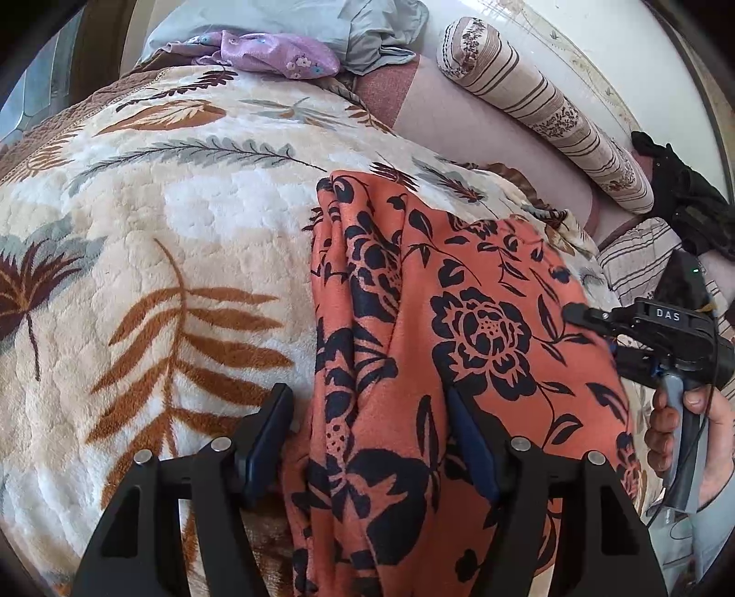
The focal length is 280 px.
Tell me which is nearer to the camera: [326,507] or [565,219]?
[326,507]

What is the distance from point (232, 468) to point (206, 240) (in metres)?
0.13

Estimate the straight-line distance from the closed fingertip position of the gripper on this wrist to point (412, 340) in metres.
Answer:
0.04

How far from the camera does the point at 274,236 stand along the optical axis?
168mm

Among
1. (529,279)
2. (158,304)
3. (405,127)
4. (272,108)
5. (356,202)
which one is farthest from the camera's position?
(405,127)

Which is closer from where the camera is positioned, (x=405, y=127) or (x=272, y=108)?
(x=272, y=108)

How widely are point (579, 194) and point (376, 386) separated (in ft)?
2.75

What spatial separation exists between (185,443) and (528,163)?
74.3cm

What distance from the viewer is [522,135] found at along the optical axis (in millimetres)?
480

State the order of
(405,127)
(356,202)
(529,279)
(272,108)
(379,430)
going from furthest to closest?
(405,127)
(272,108)
(529,279)
(356,202)
(379,430)

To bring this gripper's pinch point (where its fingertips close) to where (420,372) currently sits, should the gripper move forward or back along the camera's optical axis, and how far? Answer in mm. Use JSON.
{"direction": "back", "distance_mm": 32}

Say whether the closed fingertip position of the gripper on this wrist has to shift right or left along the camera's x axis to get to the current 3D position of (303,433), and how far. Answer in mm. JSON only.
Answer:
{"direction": "left", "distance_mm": 26}

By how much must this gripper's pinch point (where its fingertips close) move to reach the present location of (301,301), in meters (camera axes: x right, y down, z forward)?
(-0.035, -0.042, 0.019)

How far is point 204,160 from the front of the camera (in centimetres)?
18.7

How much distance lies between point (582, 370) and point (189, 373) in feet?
0.73

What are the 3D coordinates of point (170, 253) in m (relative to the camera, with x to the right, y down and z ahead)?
(-0.107, -0.034, 0.125)

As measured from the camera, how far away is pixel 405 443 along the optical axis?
0.243 ft

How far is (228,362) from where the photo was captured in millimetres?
109

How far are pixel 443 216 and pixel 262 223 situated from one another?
12.4cm

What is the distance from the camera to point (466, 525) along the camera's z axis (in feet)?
0.26

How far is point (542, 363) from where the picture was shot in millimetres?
141

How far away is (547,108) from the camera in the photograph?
36.7 centimetres

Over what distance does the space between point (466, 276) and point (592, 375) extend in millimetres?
117

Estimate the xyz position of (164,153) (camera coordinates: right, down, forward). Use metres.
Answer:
(-0.179, -0.143, 0.171)

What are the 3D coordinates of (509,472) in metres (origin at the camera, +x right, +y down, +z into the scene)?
(0.041, 0.045, 0.064)

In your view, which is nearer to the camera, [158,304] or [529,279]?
[158,304]

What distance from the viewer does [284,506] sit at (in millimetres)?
85
